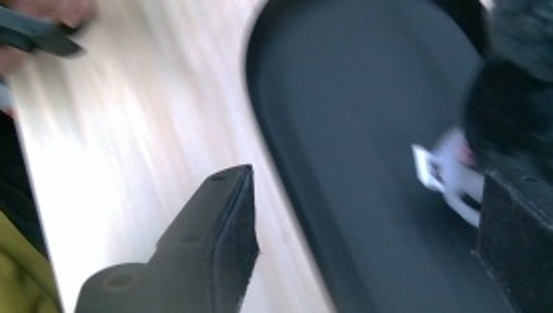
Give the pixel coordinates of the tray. column 357, row 131
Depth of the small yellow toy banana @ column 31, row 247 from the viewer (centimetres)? no small yellow toy banana visible
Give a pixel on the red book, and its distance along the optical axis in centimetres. can't see any red book
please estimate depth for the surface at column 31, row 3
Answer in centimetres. 29.6
